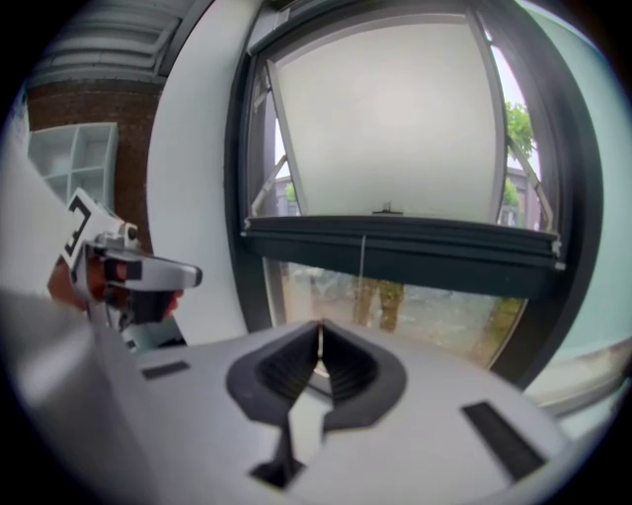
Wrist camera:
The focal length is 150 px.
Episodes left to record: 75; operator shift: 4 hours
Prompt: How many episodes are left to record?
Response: 75 episodes

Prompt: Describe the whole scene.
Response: A wide-angle camera looks past a pair of black gripper fingers towards a dark-framed window set in a pale wall. Another gripper-like device with a black and white marker is at the left, near a brick wall and a pale shelf unit. Some greenery can be seen outside.

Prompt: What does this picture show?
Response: It shows a gripper with black fingers in front of a dark-framed window, with a second device off to the left.

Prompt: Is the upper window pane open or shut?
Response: Tilted open

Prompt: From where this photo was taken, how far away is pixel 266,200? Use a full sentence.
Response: Relative to the camera, pixel 266,200 sits at a depth of 58.3 cm.

